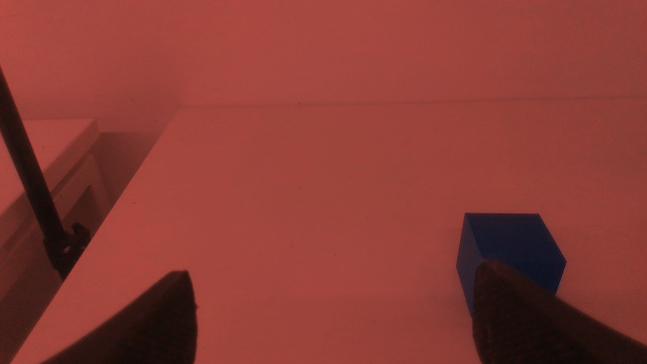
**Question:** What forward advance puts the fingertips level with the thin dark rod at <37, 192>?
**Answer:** Around 11.6 in to go.

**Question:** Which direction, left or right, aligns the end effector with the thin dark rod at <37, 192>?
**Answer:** Pretty sure it's left.

